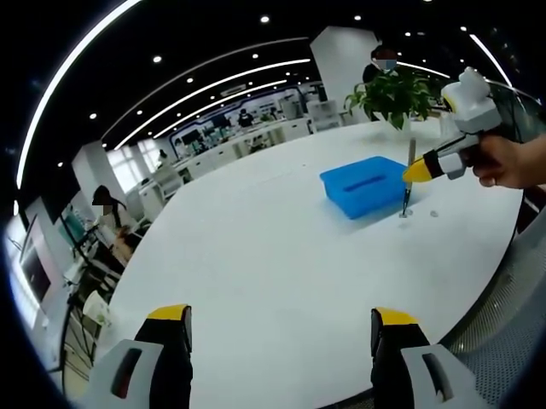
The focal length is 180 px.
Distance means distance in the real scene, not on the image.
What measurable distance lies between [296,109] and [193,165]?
2.085 meters

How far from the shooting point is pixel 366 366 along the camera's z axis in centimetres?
11.6

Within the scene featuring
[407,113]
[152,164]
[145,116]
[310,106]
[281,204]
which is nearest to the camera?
[281,204]

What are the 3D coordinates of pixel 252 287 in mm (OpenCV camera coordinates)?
(-44, 94, 243)

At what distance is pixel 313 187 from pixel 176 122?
18.615ft

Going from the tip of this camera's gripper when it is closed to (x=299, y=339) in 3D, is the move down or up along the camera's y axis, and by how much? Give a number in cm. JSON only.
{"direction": "down", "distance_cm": 6.8}

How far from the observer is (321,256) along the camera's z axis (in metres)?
0.255

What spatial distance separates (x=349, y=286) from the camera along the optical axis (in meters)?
0.200

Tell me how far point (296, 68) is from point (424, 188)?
19.034 ft

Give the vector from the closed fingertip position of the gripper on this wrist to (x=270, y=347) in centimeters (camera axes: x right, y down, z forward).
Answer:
(-1.8, 8.0, 4.9)

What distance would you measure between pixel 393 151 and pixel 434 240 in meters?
0.438

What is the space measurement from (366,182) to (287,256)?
253mm

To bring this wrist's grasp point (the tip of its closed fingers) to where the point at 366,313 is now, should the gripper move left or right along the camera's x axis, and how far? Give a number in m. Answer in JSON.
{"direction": "right", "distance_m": 0.087}

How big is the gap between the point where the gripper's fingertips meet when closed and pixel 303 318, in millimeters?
89

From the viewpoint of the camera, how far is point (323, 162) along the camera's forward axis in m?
0.565

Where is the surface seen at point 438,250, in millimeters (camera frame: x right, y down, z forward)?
(218, 39, 183)

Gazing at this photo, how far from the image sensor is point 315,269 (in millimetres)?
238

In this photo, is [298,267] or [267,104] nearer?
[298,267]

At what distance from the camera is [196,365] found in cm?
15.3

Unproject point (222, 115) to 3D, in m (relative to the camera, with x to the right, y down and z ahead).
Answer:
(-1.774, -3.086, 4.326)

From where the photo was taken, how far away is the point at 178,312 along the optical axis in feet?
0.268

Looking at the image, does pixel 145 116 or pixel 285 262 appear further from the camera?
pixel 145 116

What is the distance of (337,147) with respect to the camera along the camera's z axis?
26.38 inches

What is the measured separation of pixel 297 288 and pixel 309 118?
9.504ft

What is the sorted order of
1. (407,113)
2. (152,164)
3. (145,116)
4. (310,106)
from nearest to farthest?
(407,113) → (310,106) → (145,116) → (152,164)

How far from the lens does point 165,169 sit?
2.329 meters

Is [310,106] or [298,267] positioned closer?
[298,267]
